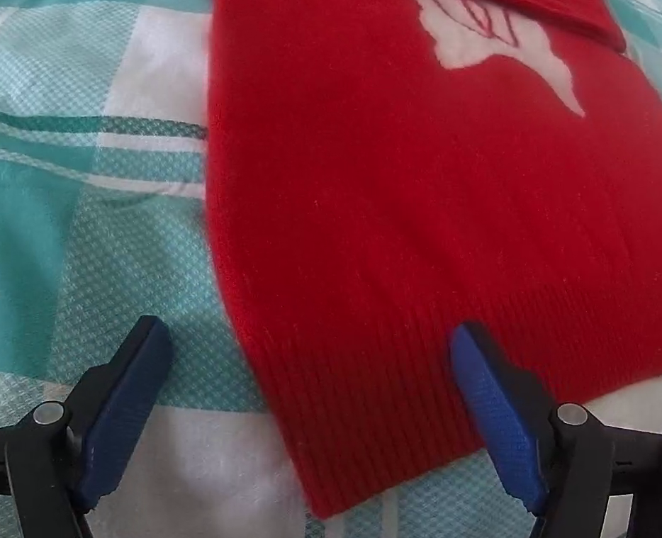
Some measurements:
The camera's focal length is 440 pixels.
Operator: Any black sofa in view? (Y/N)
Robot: N.
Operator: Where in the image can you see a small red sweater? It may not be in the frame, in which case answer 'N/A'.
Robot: (422, 178)
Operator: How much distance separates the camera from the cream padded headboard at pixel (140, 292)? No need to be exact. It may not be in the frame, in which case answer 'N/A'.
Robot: N/A
